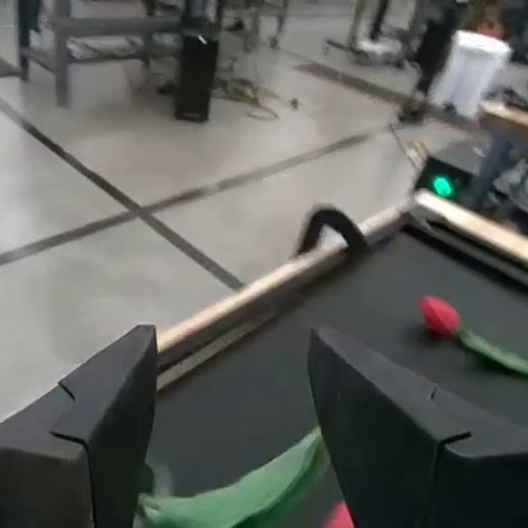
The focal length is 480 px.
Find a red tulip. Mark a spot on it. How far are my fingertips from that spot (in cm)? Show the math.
Where the fingertips would meet: pixel (239, 351), depth ≈ 11.0 cm
Red tulip: pixel (442, 316), depth ≈ 57.3 cm
Forward = object depth - fingertip depth = 57.3 - 11.0 = 46.3 cm
Right of the fingertips ≈ 28.9 cm
Down from the fingertips ≈ 3.9 cm
Distance = √(forward² + right² + down²) = √(46.3² + 28.9² + 3.9²) = 54.7 cm
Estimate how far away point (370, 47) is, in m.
5.177
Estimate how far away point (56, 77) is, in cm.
354.2
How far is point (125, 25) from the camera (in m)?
3.511
